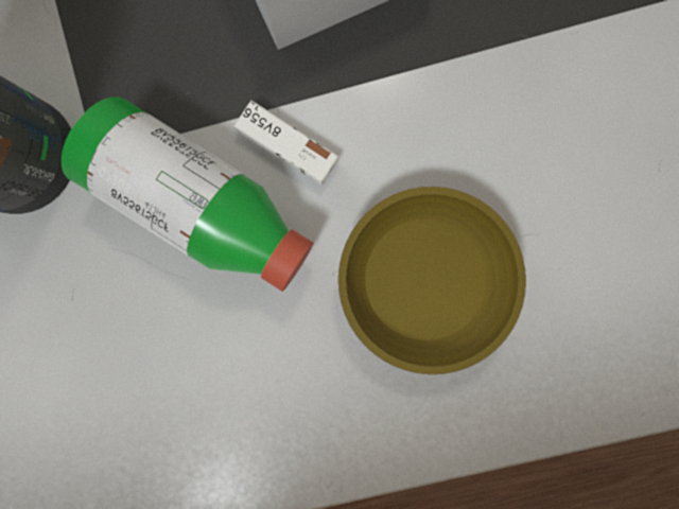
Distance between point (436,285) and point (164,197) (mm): 148
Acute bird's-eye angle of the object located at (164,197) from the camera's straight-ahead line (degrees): 56
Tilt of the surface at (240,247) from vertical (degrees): 58
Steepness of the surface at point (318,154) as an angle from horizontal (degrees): 0
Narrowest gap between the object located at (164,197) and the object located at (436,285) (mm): 15
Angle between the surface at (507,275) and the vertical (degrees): 28
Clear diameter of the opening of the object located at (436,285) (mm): 89
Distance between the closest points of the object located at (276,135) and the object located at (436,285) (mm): 32
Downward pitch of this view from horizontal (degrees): 88
